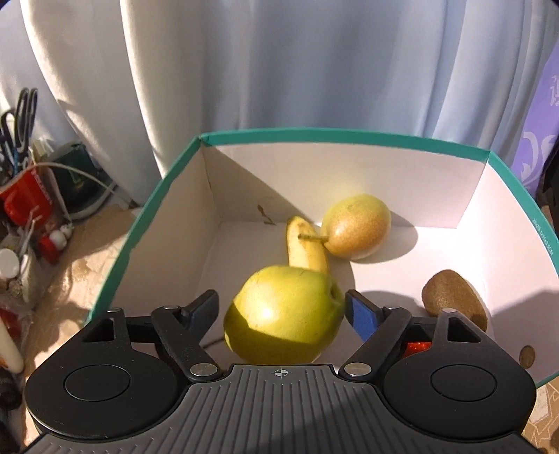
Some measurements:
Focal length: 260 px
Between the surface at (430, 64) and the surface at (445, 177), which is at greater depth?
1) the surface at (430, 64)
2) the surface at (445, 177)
1
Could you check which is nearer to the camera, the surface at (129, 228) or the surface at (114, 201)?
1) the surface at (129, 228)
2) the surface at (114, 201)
1
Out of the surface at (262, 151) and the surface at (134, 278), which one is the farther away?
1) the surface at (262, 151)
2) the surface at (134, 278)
1
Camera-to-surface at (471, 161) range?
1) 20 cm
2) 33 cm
1
